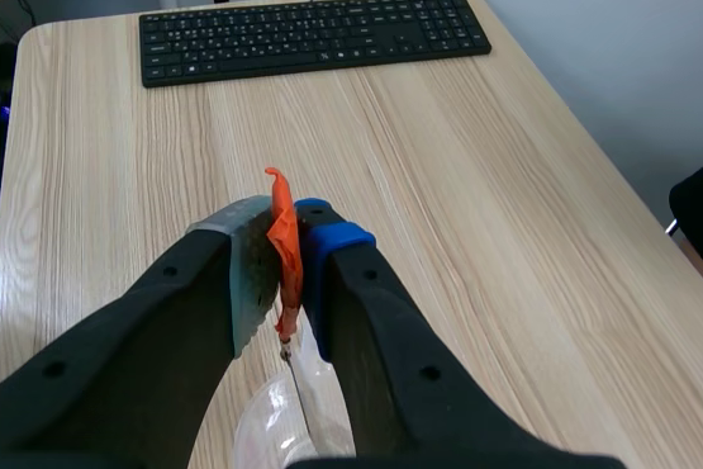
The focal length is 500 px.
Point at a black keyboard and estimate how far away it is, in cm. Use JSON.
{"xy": [314, 28], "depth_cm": 61.2}
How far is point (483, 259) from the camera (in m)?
0.447
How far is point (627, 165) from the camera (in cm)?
81.5
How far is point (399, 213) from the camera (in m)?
0.471
